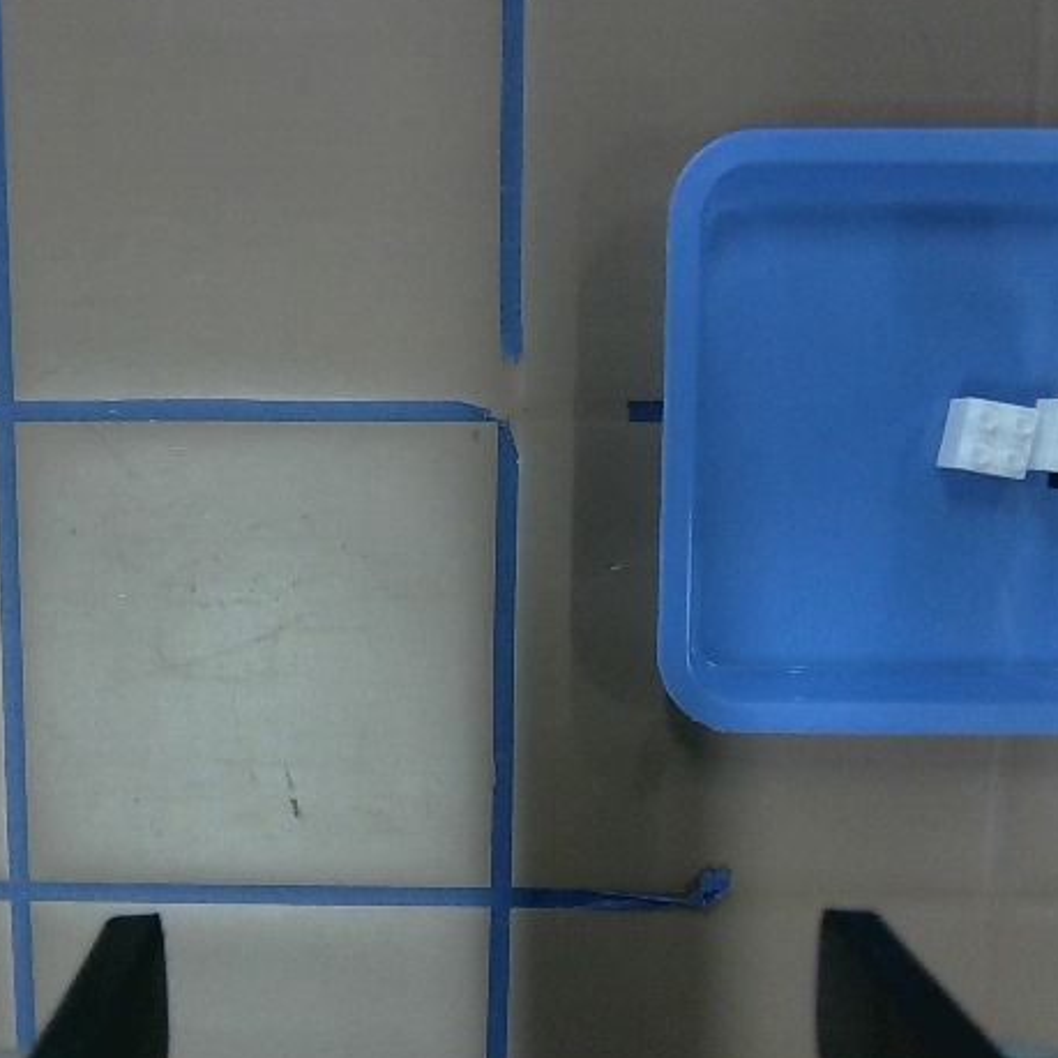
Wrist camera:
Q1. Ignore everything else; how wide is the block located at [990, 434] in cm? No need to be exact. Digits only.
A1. 4

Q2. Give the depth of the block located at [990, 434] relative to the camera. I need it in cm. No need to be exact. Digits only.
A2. 48

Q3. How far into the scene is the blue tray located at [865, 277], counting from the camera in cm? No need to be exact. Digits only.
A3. 49

